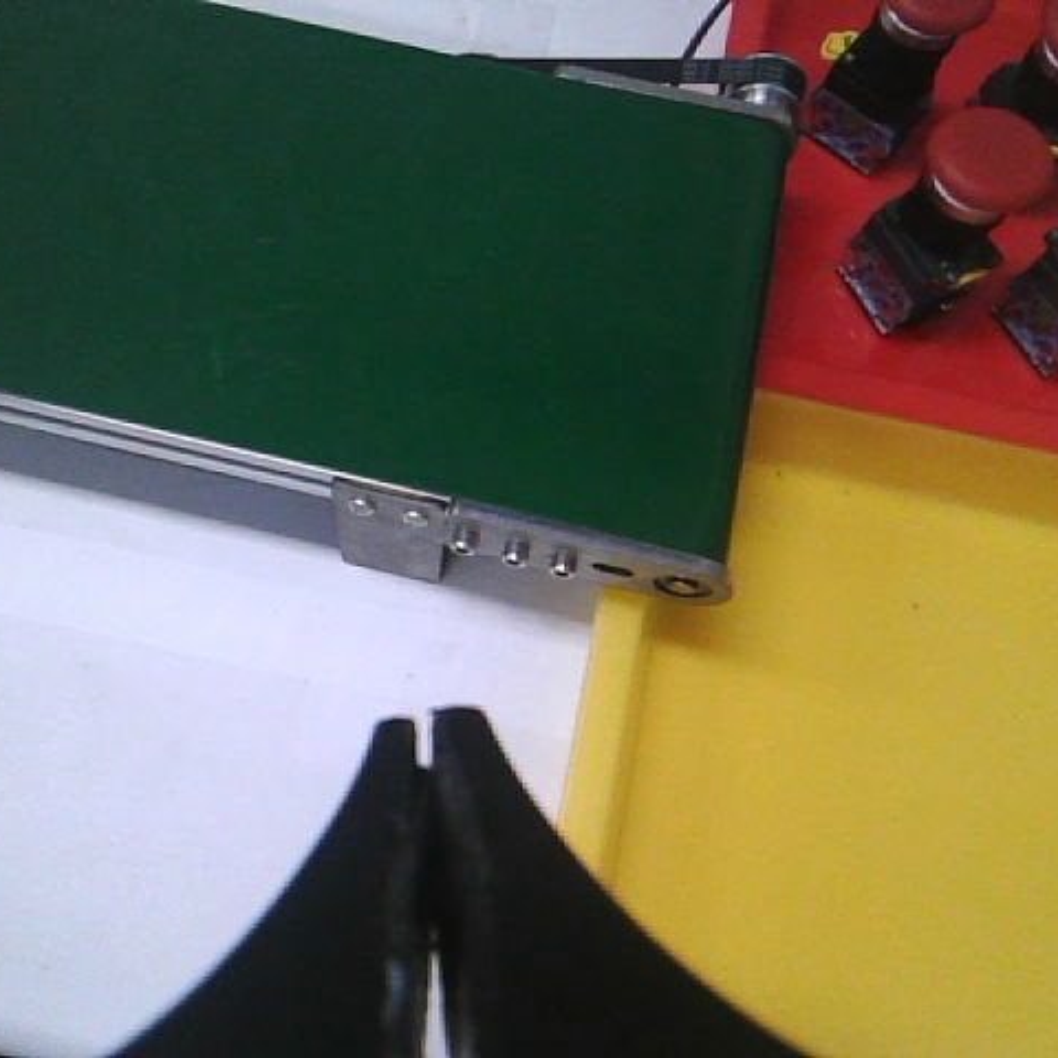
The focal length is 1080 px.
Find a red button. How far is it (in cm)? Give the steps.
Position in the image: (988, 155)
Endpoints: (947, 116), (1033, 202)
Apparent span = sqrt((1033 - 947)**2 + (202 - 116)**2) = 122 px
True span ~ 3.7 cm
Depth = focal length * true span / apparent span = 1080 * 3.7 / 122 = 32.8 cm
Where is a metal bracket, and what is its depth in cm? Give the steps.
Position in the image: (391, 530)
Endpoints: (336, 519), (444, 540)
Apparent span = sqrt((444 - 336)**2 + (540 - 519)**2) = 110 px
True span ~ 3.4 cm
Depth = focal length * true span / apparent span = 1080 * 3.4 / 110 = 33.4 cm
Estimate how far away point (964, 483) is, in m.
0.366
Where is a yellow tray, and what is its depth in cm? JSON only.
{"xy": [851, 776], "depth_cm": 33.8}
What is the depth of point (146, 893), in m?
0.324
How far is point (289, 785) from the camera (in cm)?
33.6
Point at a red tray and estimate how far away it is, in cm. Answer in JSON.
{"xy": [953, 373], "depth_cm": 39.1}
